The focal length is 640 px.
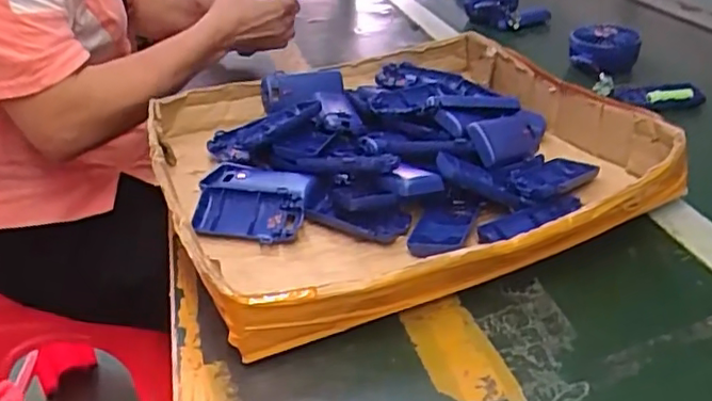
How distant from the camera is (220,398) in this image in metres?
0.40

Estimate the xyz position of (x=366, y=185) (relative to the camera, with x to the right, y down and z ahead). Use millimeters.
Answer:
(9, -13, 550)

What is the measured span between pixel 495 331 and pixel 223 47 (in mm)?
453

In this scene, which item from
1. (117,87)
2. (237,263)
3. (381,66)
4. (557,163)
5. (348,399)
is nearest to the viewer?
(348,399)

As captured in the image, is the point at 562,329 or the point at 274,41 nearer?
the point at 562,329

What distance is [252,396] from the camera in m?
0.40

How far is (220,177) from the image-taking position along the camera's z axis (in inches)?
22.67

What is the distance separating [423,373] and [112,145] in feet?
1.84

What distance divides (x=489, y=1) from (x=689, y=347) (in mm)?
602

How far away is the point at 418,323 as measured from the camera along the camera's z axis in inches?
17.80

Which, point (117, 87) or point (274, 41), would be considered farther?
point (274, 41)

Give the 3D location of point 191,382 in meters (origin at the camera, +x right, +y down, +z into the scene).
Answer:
(-0.106, 0.117, 0.415)

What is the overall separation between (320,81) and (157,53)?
0.17m

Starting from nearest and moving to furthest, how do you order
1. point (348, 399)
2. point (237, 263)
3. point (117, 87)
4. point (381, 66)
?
point (348, 399) < point (237, 263) < point (117, 87) < point (381, 66)

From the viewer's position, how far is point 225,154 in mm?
625

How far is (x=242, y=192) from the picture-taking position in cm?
55.3

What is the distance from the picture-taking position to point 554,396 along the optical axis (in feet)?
1.29

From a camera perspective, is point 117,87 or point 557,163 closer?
point 557,163

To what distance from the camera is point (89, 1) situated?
0.72 meters

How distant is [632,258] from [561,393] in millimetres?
153

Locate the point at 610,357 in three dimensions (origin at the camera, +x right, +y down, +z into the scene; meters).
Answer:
(0.165, 0.102, 0.419)

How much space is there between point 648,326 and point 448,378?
5.69 inches

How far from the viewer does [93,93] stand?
648 mm
